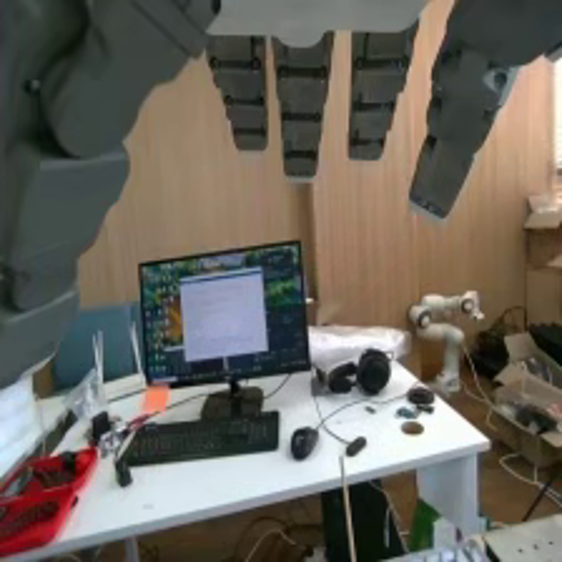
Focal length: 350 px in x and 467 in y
Any idea how far the mouse at pixel [304, 442] is from the white desk at pixel [282, 482] (cm)? Use a full sentence. -> distance from the mouse at pixel [304, 442] to the white desk at pixel [282, 482] is roughly 11cm
At what distance from the camera does the monitor at pixel [284, 314] appear (cm)? Use a full sentence. -> As far as I can tell, the monitor at pixel [284, 314] is 112cm from the camera.
Estimate the camera's range to the white desk at pixel [282, 482]. Answer in cm. Use a full sentence. -> The white desk at pixel [282, 482] is at a depth of 80cm.
Tell me how far into the scene the mouse at pixel [304, 442] sits, measured from the camera. Answer in cm. Use a full sentence. -> Seen from the camera, the mouse at pixel [304, 442] lies at a depth of 88cm.
